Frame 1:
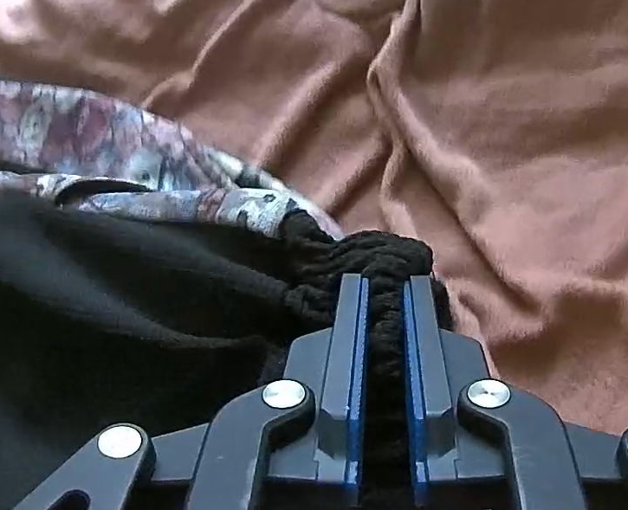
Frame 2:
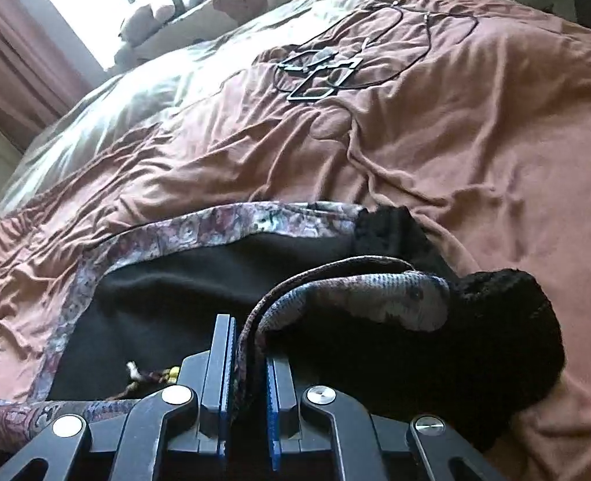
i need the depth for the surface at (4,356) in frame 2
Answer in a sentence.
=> The surface at (4,356) in frame 2 has a depth from the camera of 0.383 m.
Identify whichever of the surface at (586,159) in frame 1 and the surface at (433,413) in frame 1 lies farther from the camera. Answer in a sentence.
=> Seen from the camera, of the surface at (586,159) in frame 1 and the surface at (433,413) in frame 1 the further one is the surface at (586,159) in frame 1.
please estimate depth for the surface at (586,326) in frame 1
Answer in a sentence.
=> The image puts the surface at (586,326) in frame 1 at a depth of 0.178 m.
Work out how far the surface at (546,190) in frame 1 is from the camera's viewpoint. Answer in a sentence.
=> The scene depth at the surface at (546,190) in frame 1 is 0.208 m.
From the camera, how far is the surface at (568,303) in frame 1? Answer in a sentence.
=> The z-distance from the camera to the surface at (568,303) in frame 1 is 0.183 m.
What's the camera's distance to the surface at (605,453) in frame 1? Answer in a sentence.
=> The surface at (605,453) in frame 1 is at a depth of 0.070 m.
